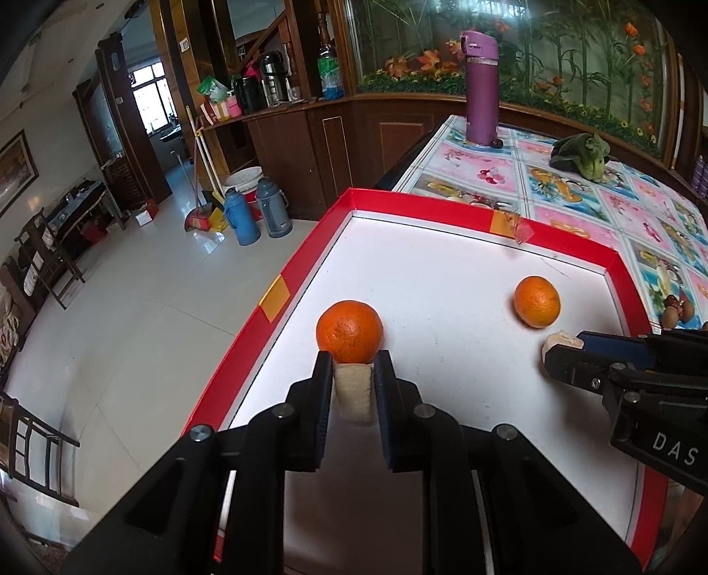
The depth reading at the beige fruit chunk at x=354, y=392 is 0.104 metres.
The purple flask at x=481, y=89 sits 0.323 metres from the camera.
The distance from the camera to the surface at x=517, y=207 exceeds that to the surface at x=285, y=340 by 0.093 metres.
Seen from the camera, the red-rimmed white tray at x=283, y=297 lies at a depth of 0.160 metres.
